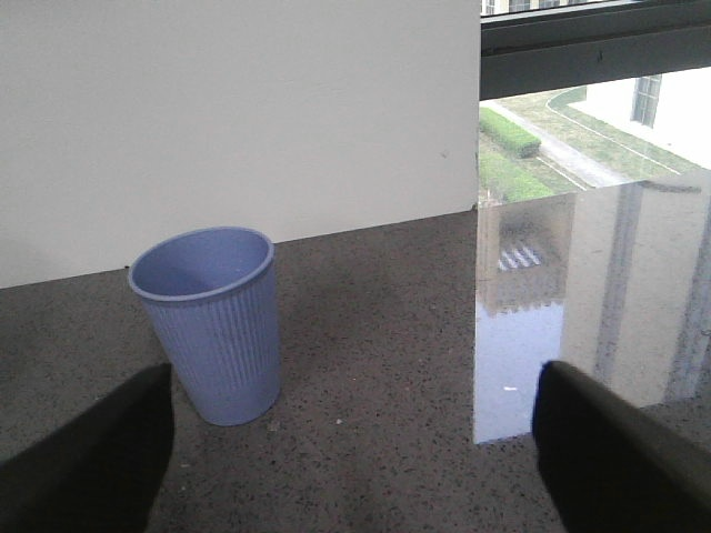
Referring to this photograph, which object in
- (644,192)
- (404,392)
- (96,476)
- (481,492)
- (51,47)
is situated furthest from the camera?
(644,192)

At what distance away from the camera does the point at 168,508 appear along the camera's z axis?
296 millimetres

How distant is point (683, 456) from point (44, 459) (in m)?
0.089

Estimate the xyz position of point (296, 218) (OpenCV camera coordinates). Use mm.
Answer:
(-64, -37, 548)

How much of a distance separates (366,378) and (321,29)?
296mm

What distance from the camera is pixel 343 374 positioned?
37.5cm

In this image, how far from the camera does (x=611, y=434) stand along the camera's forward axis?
0.085 meters

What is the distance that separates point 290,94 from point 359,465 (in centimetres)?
32.7

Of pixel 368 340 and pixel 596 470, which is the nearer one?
pixel 596 470

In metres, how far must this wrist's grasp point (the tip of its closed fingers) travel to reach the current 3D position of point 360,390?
0.250

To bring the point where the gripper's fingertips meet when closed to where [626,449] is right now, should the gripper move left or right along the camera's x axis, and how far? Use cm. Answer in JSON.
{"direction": "right", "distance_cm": 3.9}

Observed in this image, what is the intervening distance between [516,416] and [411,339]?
98 millimetres

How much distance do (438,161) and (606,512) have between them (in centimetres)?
47.6

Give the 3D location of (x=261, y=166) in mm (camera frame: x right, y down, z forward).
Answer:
(-94, -85, 521)

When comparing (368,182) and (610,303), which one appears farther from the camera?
(368,182)

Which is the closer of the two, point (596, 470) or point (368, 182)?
point (596, 470)

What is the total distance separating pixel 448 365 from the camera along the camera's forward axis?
1.228ft

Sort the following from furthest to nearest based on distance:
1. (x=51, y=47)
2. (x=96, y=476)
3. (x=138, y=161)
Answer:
(x=138, y=161), (x=51, y=47), (x=96, y=476)

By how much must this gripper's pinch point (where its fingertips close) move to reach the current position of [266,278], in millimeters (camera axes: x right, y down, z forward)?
(-53, -19, 185)

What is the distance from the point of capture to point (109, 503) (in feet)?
0.280

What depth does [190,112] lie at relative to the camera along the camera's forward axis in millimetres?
492

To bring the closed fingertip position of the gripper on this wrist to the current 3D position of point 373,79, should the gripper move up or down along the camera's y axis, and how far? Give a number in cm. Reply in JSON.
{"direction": "up", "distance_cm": 19.1}

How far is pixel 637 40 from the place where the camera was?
0.856 meters

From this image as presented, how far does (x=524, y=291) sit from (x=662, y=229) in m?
0.171

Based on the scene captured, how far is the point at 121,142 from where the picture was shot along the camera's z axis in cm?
49.3

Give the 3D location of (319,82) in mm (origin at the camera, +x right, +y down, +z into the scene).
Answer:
(-36, -154, 489)

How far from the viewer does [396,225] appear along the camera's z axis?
55.9 cm
